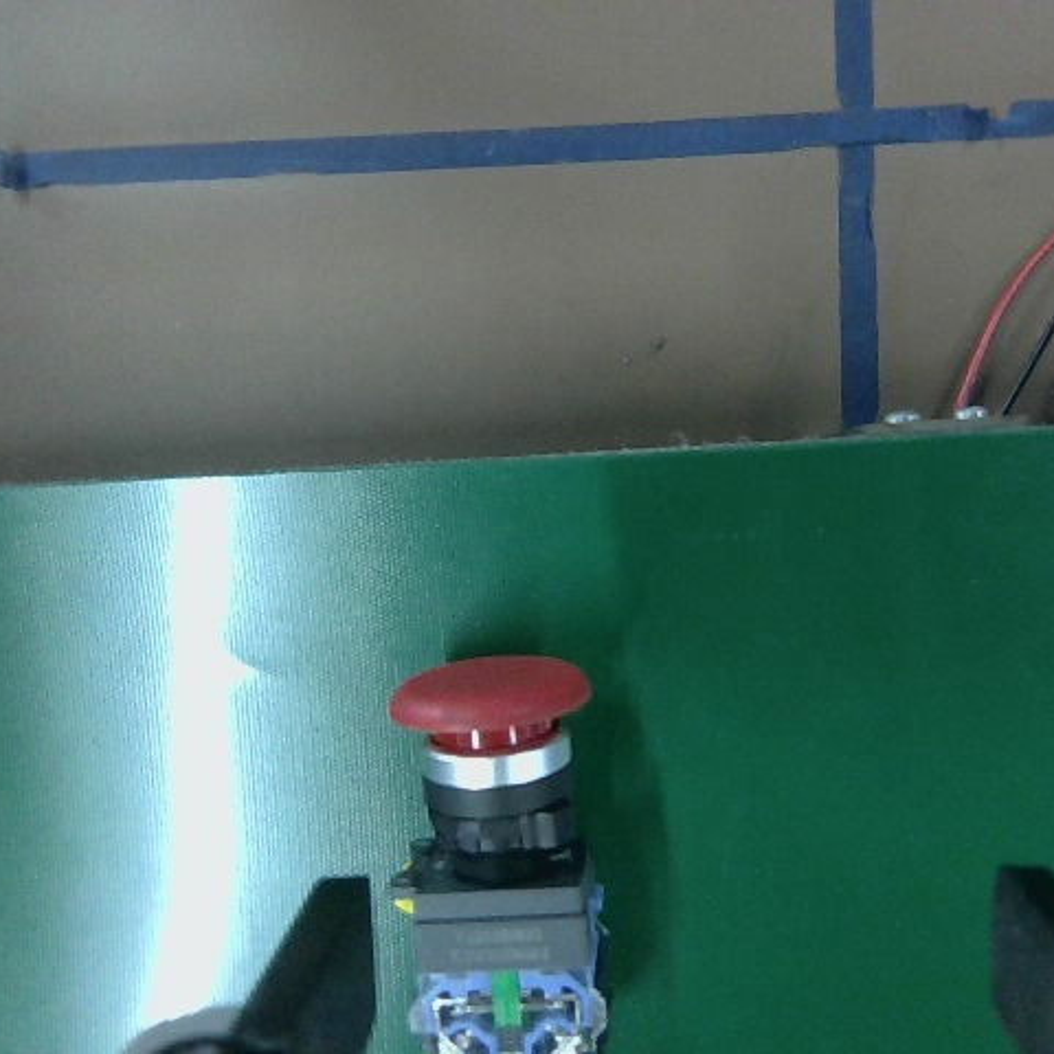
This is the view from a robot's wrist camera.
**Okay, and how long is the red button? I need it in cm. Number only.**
3.9

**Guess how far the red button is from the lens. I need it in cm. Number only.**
19.8

